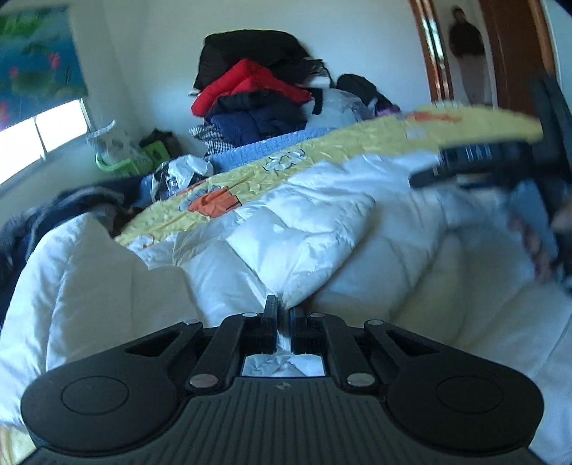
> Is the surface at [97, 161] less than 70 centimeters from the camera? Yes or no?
No.
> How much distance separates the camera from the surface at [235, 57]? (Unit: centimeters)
126.8 centimeters.
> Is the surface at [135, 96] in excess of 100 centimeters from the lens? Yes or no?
Yes.
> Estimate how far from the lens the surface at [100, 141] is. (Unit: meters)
1.513 meters.
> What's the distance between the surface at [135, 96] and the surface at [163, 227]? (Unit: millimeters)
2520 millimeters.
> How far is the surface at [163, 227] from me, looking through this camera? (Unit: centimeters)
43.5 centimeters.
